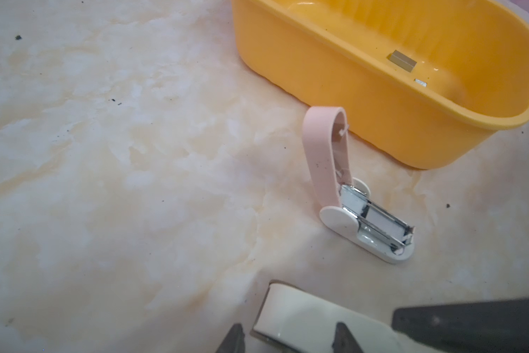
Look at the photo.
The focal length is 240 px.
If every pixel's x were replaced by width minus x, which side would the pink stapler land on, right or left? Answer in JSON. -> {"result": "left"}
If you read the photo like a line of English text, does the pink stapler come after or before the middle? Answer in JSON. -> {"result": "after"}
